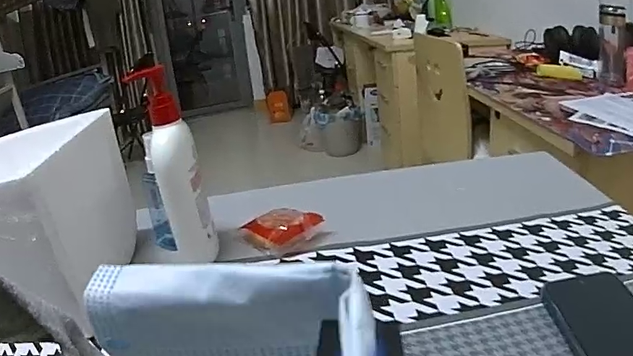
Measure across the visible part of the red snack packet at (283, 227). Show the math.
Physical span: about 7.3 cm
Opposite edges: (251, 244), (315, 212)
Apparent span = sqrt((315 - 251)^2 + (244 - 212)^2) = 72 px
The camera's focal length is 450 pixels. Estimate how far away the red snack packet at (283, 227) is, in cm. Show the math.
Distance from the camera = focal length * physical span / apparent span = 450 * 7.3 / 72 = 45.6 cm
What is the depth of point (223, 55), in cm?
365.6
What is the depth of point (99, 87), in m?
3.001
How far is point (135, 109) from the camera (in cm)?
285.0
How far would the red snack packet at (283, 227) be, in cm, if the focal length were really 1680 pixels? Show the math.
Distance from the camera = focal length * physical span / apparent span = 1680 * 7.3 / 72 = 170.3 cm
